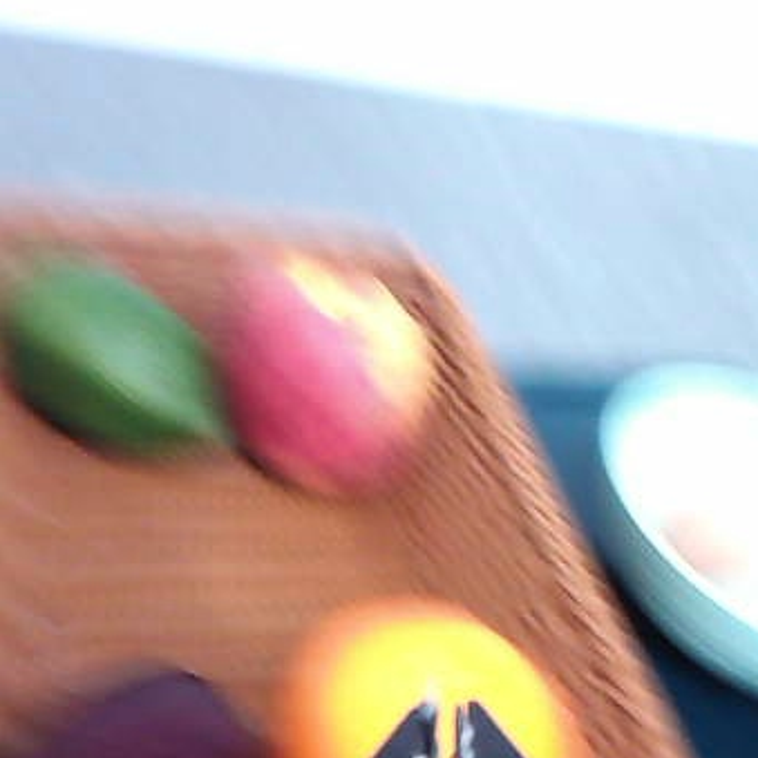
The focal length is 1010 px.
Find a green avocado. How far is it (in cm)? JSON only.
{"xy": [101, 356], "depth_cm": 34.2}
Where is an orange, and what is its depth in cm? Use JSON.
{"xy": [379, 658], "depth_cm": 27.0}
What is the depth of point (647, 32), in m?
0.745
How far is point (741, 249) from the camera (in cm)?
67.7
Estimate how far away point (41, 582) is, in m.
0.323
